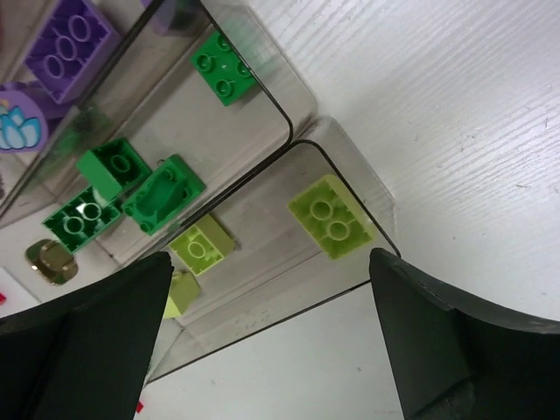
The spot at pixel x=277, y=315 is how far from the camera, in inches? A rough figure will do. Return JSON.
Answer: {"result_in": 8}
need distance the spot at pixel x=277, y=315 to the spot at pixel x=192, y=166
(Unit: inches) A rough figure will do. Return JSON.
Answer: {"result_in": 5}
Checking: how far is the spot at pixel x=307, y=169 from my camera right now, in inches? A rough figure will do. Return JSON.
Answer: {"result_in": 9}
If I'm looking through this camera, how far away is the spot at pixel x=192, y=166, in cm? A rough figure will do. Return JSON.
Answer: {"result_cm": 24}
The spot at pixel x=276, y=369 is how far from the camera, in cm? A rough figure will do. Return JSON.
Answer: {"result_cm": 31}
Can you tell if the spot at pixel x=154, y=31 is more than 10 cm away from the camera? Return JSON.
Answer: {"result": true}
